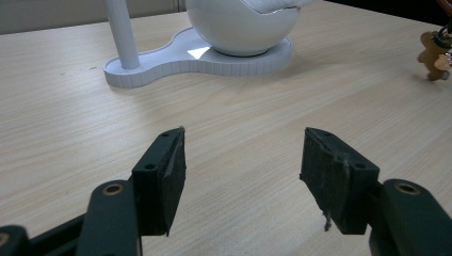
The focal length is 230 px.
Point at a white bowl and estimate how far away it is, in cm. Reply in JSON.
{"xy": [242, 32], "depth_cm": 23.9}
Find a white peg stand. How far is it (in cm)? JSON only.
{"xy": [187, 56], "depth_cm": 28.0}
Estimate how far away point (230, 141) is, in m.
0.185
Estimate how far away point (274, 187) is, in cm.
15.2
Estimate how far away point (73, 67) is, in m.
0.283
